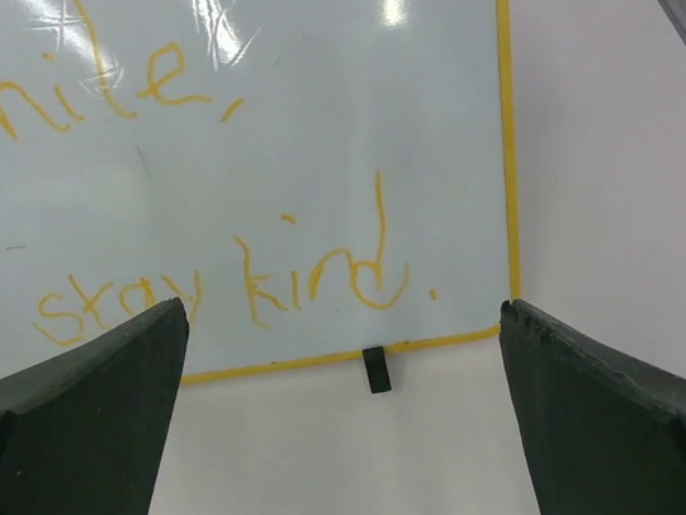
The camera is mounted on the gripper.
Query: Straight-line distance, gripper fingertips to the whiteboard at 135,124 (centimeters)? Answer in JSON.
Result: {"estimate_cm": 18.3}
